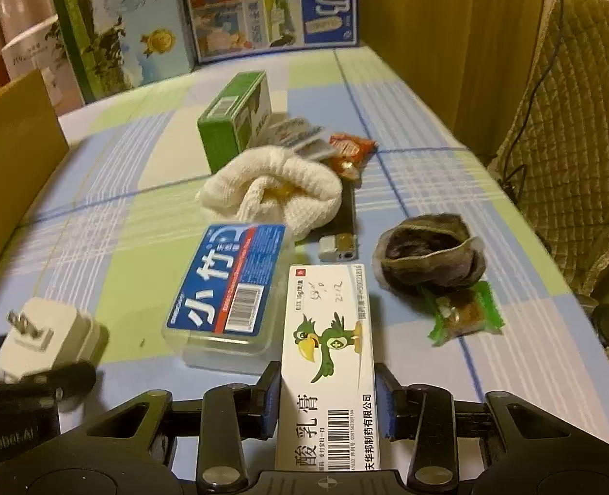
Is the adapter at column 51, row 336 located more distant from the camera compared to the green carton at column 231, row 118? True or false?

False.

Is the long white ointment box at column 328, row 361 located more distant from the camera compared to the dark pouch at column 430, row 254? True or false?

False.

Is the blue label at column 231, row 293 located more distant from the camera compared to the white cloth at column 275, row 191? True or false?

False.

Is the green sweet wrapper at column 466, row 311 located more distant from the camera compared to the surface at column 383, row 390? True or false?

True.

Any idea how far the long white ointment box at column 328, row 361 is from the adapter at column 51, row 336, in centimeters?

16.2 cm.

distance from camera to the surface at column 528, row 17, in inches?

23.7 in.

